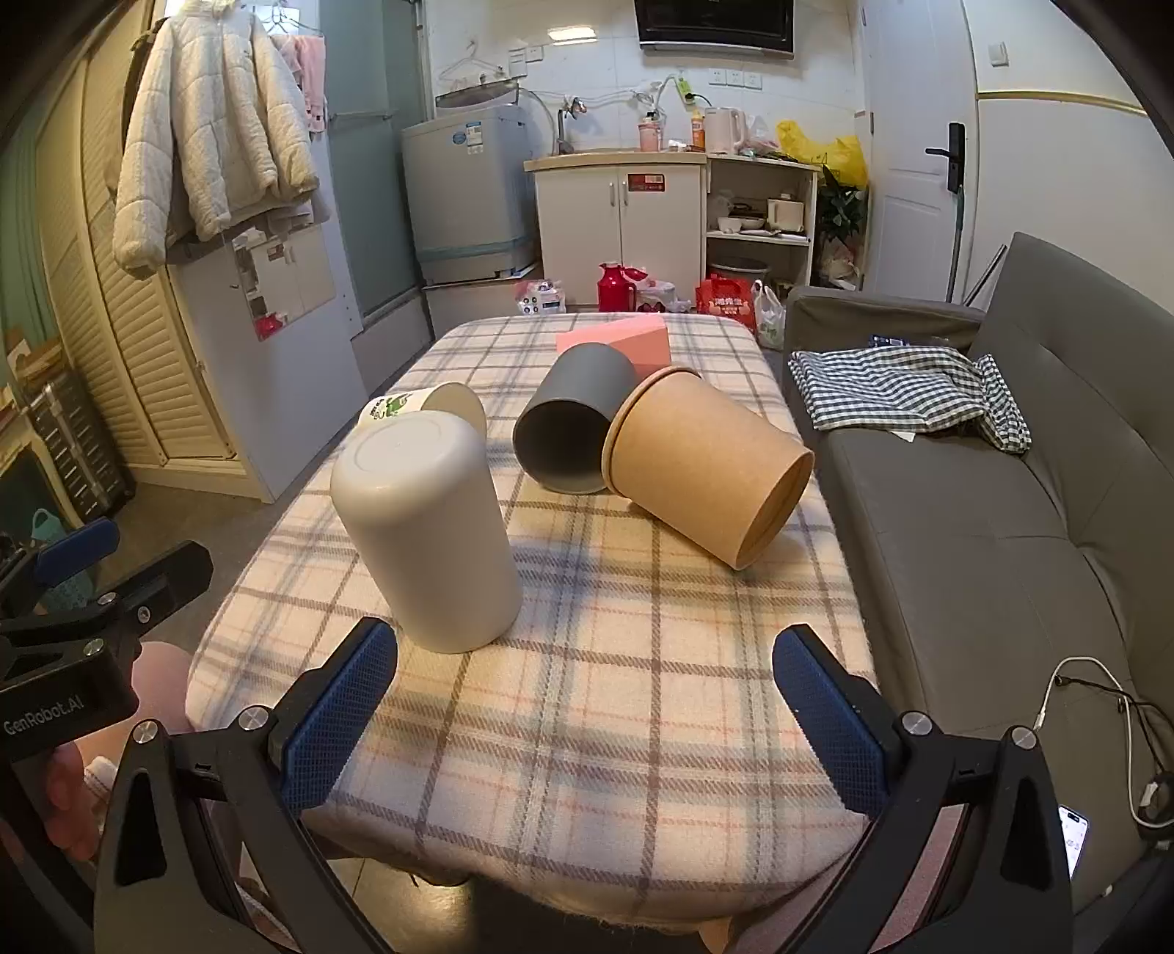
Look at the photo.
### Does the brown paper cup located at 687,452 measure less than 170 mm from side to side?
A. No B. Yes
B

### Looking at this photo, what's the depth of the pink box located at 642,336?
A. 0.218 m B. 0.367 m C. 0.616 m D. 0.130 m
B

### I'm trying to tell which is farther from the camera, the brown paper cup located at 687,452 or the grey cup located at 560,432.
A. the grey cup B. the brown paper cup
A

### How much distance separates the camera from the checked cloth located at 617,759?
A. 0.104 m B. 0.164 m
B

